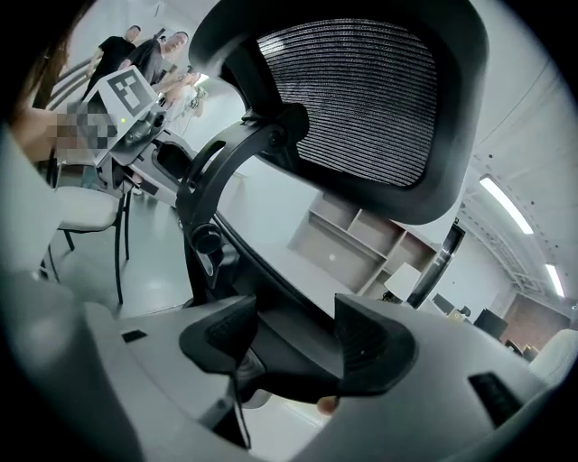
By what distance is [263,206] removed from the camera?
1.159 metres

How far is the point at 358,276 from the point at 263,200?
0.969m

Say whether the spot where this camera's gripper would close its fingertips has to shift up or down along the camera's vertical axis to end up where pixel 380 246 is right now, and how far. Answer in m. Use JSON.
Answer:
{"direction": "down", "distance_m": 0.059}

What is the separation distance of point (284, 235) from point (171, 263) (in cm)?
89.6

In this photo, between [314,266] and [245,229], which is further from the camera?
[245,229]

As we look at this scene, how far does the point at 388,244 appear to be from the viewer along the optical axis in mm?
776

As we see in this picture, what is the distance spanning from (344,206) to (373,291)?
2.023 feet

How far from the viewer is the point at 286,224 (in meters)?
1.062

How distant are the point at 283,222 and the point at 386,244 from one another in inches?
29.84

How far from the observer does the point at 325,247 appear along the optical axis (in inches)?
40.06

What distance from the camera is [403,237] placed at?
2.312 ft

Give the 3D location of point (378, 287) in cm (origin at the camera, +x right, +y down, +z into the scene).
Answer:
(57.8, 38.1, 77.4)

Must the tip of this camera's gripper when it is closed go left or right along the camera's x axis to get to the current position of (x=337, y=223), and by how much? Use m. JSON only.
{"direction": "right", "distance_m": 0.335}

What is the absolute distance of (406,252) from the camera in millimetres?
725

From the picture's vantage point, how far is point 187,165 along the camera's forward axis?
169mm

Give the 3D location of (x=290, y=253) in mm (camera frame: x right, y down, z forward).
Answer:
(-8, 181, 1048)

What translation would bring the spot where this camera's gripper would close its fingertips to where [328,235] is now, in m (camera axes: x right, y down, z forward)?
(0.284, -0.014, 0.896)

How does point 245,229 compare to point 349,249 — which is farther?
point 245,229

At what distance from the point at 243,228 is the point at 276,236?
38.4 centimetres

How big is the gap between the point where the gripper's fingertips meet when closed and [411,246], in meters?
0.992

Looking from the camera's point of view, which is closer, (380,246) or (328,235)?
(380,246)

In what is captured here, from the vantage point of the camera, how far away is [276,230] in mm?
1106

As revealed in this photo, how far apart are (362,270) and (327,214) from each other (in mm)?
474

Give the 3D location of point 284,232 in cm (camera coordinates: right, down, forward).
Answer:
(-5.1, 2.0, 107.0)

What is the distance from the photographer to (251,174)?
1202 millimetres
